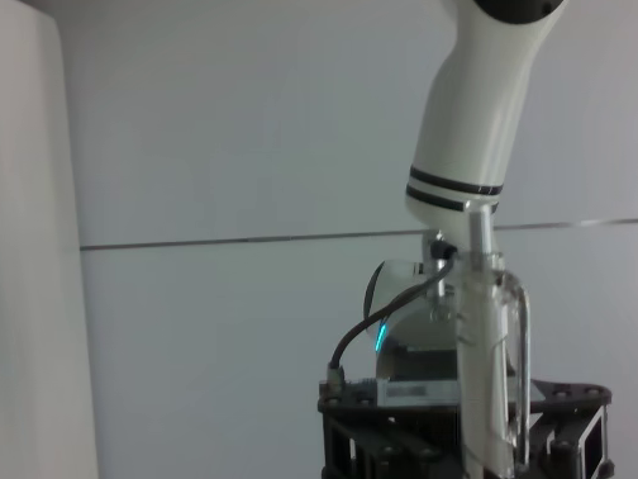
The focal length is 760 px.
Query: Can you tell if point x=81, y=124 is more than 1000 mm away from the camera? True or false?
Result: false
Query: what is distance of point x=8, y=273 to the camera
Answer in a sentence.
Result: The photo places point x=8, y=273 at a depth of 551 mm.
Query: Which is at less depth: point x=36, y=96 or point x=95, y=44? Answer in a sentence.
Result: Checking point x=36, y=96 against point x=95, y=44, the one with less depth is point x=36, y=96.
Query: Please tell me the depth of point x=118, y=131 as seen from the camera. Answer in a sentence.
Result: From the viewpoint of this photo, point x=118, y=131 is 778 mm away.
Query: For this image, determine the depth of point x=548, y=200. Answer in a sentence.
Result: Judging by eye, point x=548, y=200 is 824 mm from the camera.
Query: what is distance of point x=96, y=165 to the camera
Answer in a sentence.
Result: The distance between the camera and point x=96, y=165 comes out to 782 mm.
